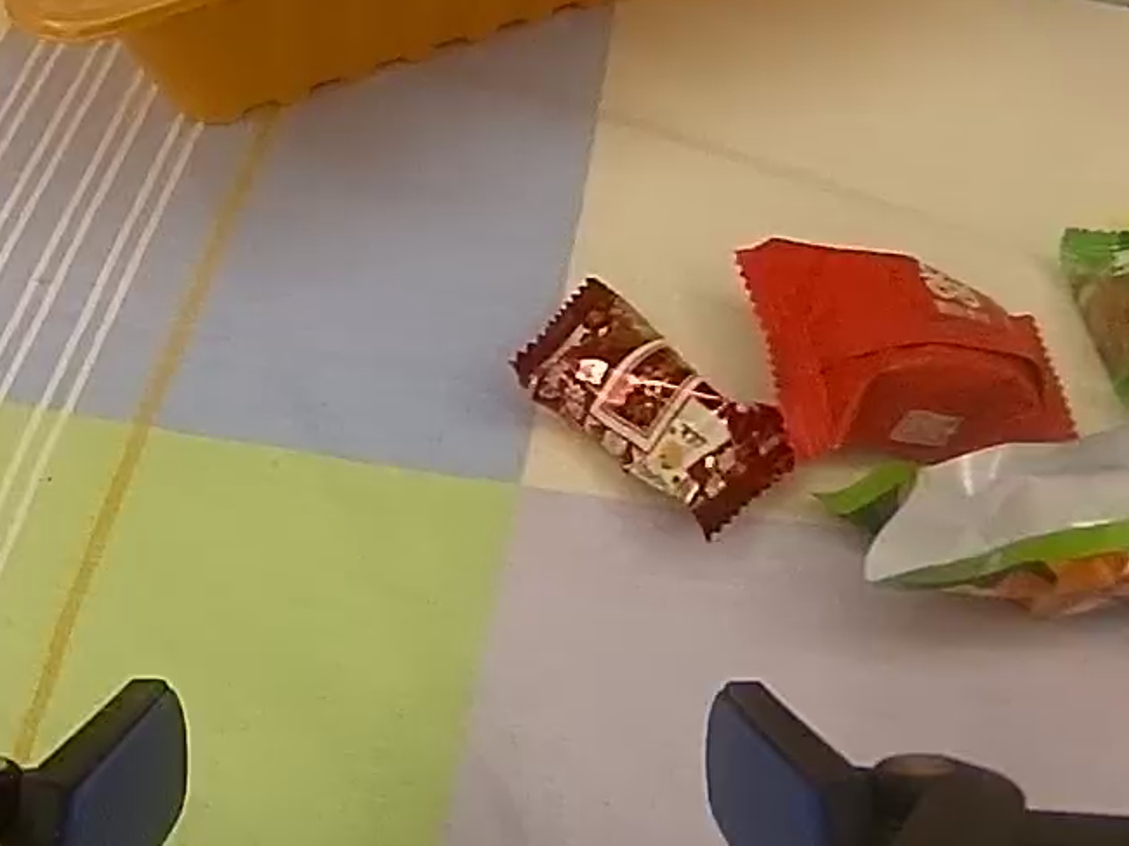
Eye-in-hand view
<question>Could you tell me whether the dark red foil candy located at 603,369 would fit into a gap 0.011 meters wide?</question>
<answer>no</answer>
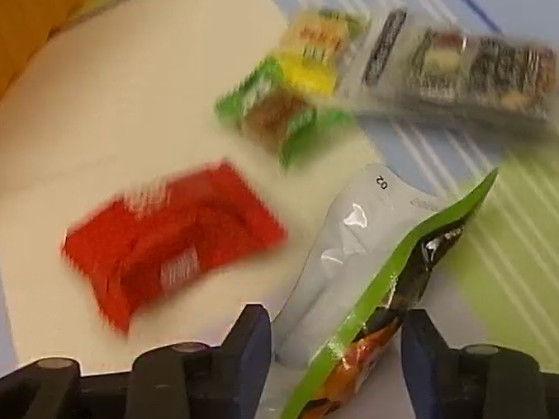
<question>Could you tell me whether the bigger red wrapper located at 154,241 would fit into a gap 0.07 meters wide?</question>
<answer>yes</answer>
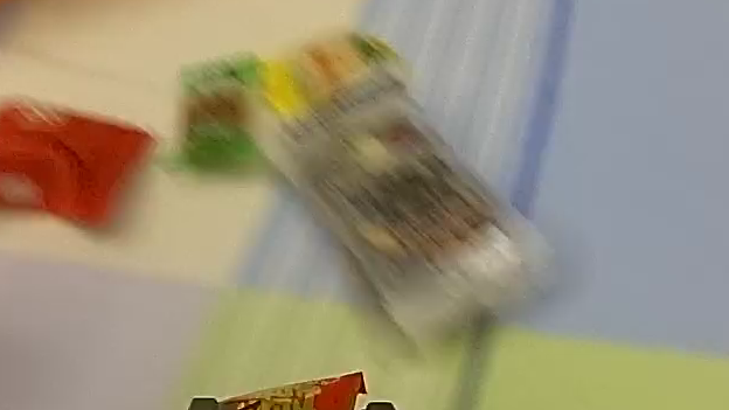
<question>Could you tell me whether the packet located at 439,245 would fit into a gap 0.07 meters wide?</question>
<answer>yes</answer>
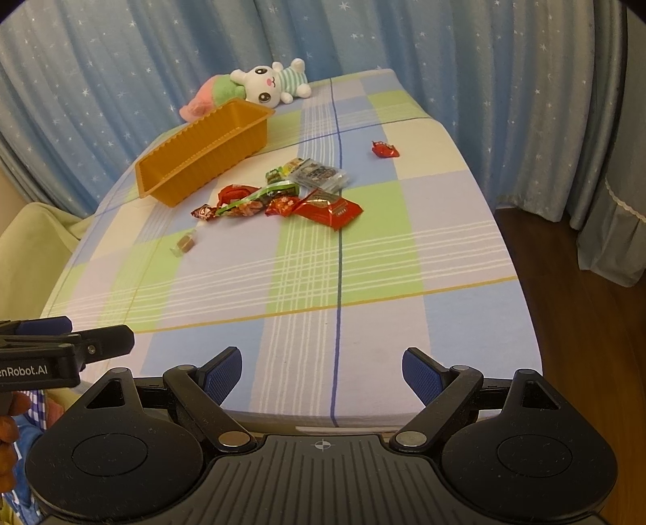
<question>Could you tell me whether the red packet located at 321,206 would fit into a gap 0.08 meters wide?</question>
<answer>yes</answer>
